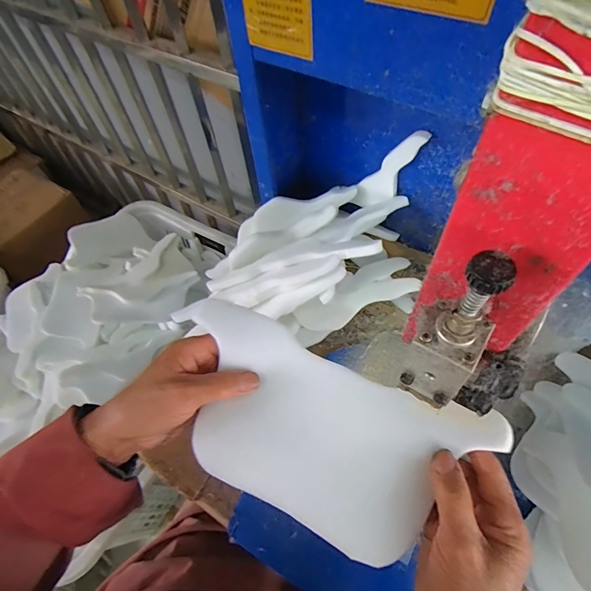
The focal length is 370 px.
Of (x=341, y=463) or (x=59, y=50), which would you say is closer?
(x=341, y=463)

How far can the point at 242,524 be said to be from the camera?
43.2 centimetres

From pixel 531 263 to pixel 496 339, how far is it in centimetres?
6.6

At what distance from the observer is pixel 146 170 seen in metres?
1.07

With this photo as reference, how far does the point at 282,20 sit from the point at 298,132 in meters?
0.23

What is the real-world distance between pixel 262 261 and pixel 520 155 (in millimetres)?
410

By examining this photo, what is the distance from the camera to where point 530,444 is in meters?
0.42

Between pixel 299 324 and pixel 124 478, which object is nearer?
pixel 124 478

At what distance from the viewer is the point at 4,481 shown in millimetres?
272

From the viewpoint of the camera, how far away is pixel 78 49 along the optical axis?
2.758 feet

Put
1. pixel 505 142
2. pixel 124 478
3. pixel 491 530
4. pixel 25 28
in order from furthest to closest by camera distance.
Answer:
pixel 25 28 > pixel 124 478 > pixel 491 530 > pixel 505 142

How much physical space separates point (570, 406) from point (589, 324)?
0.314 ft

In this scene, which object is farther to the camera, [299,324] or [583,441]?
[299,324]

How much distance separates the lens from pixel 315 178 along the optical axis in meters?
0.69

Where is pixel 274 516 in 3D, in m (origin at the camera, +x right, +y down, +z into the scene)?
(-0.025, 0.257, 0.433)

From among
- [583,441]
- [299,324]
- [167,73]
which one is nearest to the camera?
[583,441]

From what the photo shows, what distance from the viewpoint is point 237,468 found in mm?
283

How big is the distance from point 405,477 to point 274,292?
11.11 inches

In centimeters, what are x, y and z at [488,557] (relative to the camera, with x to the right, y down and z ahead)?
(12.6, 17.1, 24.2)

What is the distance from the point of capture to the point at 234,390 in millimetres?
304

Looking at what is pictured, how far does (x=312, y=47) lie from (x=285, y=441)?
36.0 centimetres

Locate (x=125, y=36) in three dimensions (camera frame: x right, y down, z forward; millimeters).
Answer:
(-319, -487, 700)

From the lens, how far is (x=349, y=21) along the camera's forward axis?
32.3 cm
